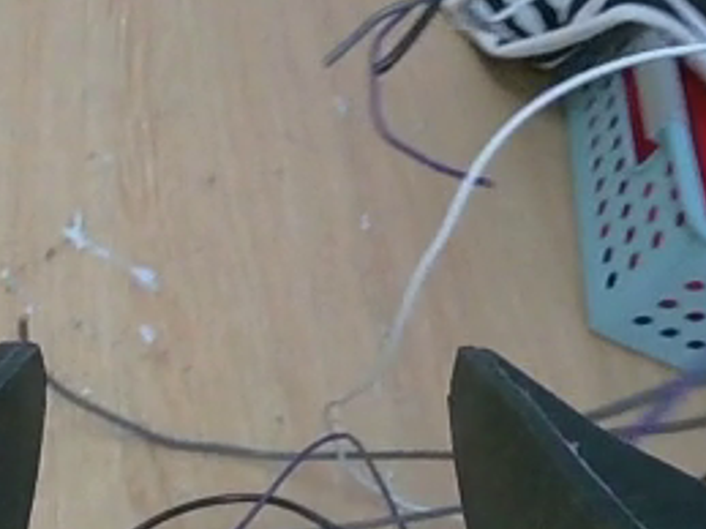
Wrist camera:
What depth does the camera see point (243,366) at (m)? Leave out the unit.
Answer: 0.382
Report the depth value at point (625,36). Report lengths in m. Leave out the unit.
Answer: 0.537
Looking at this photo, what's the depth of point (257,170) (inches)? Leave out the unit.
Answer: 17.4
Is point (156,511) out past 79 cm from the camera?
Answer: Nope.
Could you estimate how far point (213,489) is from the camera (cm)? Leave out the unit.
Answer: 34.7
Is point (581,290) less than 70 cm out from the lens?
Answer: Yep.
